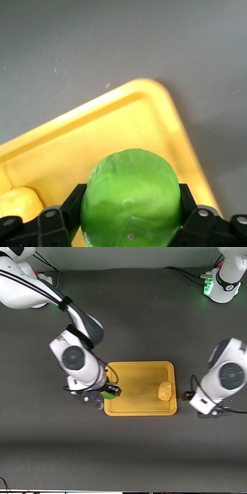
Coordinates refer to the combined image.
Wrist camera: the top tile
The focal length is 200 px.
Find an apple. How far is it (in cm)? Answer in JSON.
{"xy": [129, 198], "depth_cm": 11.4}
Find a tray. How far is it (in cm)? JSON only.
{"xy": [104, 118], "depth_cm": 29.0}
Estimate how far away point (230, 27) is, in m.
0.246
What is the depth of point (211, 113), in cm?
26.9
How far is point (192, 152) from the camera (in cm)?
28.2
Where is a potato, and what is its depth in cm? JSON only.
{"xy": [16, 203], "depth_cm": 28.6}
